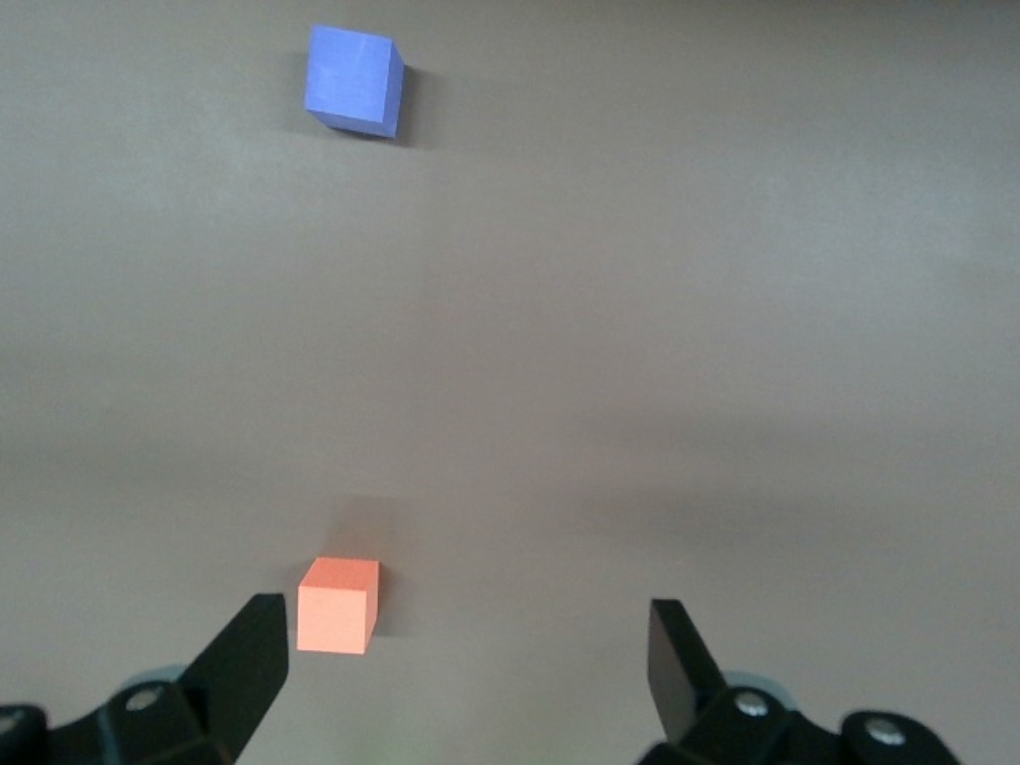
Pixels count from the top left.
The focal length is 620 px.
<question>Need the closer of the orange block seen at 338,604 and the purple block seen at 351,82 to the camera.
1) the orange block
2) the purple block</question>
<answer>2)</answer>
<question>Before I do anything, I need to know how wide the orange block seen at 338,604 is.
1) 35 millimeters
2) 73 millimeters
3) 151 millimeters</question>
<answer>2)</answer>
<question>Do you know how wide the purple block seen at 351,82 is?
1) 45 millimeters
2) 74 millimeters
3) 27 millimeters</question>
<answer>2)</answer>
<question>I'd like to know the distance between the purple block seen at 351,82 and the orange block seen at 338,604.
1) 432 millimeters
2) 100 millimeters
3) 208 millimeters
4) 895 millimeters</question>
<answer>1)</answer>
